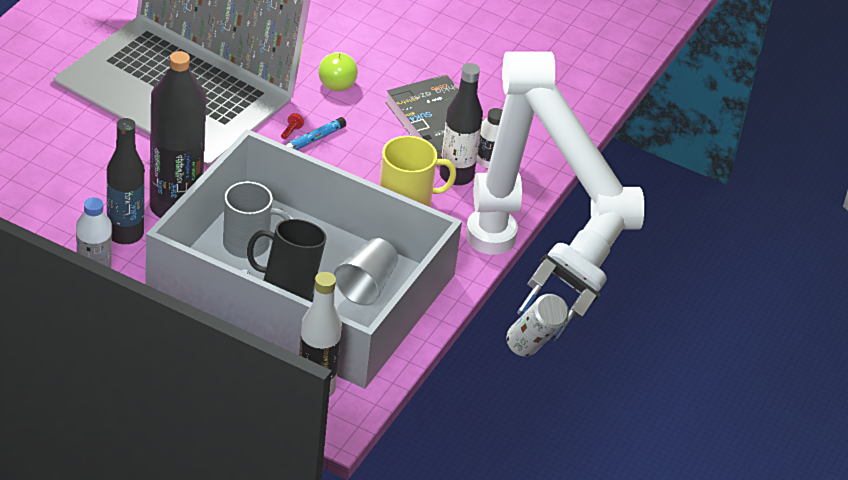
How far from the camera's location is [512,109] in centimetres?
358.4

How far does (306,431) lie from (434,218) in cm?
58.3

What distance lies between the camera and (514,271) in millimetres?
4939

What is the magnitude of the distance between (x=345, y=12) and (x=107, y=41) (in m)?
0.44

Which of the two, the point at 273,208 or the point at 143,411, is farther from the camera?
the point at 273,208

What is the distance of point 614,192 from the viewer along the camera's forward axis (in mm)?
3554

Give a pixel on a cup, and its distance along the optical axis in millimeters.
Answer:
(366, 272), 3693 millimeters

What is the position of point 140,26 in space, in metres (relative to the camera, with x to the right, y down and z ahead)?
(-0.505, -0.380, 4.194)

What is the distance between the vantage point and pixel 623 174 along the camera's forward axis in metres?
5.20

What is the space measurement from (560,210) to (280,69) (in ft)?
3.86

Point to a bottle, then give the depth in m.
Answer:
(176, 134), 3.723 m

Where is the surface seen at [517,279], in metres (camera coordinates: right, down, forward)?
(0.196, 0.083, 4.922)

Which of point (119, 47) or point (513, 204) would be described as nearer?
point (513, 204)

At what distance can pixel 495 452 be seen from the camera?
4.57 m

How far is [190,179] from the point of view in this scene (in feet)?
12.46

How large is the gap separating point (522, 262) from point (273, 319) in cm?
140.7

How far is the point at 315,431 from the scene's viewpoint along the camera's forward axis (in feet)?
10.75

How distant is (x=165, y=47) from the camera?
4.16m

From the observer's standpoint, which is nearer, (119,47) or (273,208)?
(273,208)
